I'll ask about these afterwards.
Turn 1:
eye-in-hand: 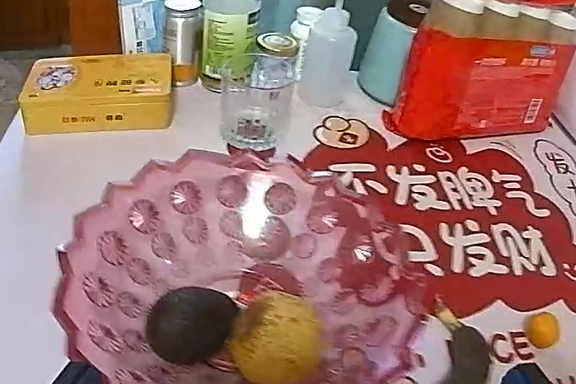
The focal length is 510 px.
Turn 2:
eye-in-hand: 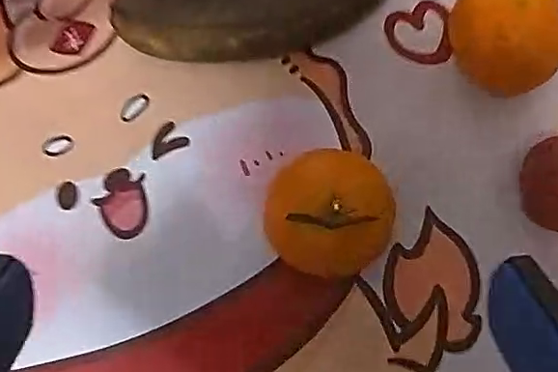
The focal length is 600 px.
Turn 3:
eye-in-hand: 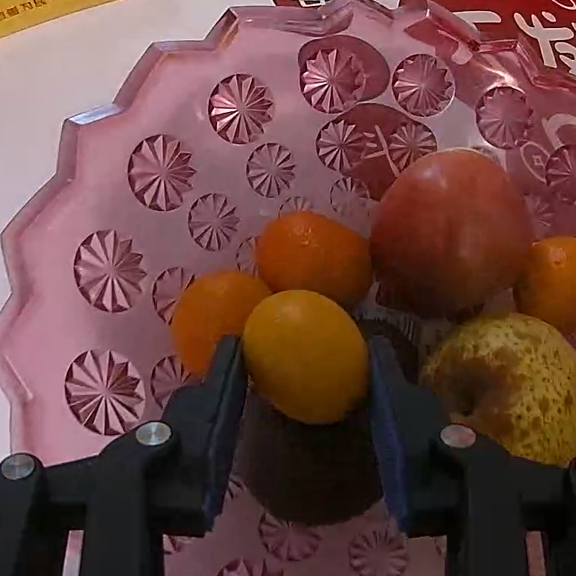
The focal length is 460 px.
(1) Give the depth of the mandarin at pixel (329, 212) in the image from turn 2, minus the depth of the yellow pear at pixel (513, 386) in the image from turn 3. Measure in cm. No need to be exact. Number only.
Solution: 4
